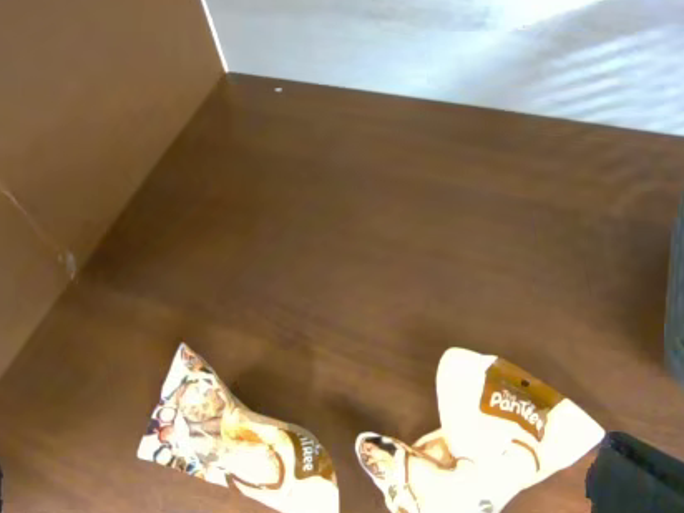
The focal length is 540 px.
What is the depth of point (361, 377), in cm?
55.7
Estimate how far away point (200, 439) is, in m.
0.50
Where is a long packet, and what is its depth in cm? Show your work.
Position in the image: (236, 449)
Edge pixels: (160, 400), (334, 475)
Size in the image = √((334 - 160)² + (475 - 400)²) = 189 px
Real size ≈ 18.0 cm
Distance = focal length × real size / size in the image = 540 × 18.0 / 189 = 51.4 cm
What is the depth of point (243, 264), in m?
0.66
